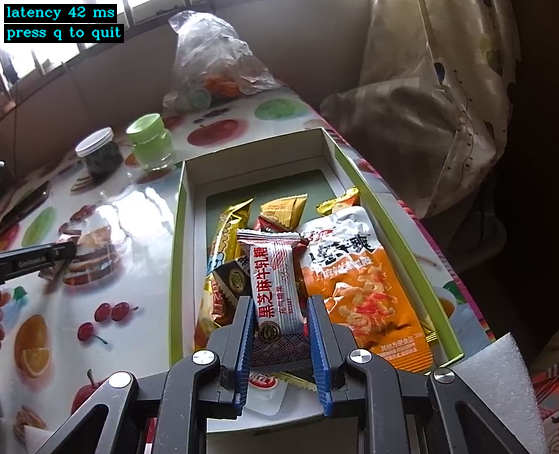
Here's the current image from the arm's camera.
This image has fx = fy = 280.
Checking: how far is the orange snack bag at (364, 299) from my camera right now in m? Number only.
0.138

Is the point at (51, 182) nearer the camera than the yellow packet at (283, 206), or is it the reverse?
yellow packet at (283, 206)

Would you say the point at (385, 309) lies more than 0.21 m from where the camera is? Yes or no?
no

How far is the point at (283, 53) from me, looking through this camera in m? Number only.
0.563

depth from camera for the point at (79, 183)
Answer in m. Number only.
0.384

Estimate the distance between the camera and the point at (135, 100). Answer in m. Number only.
0.546

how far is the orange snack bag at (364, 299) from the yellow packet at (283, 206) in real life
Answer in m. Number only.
0.097

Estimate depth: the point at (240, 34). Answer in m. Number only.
0.517

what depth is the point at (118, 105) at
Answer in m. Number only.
0.541

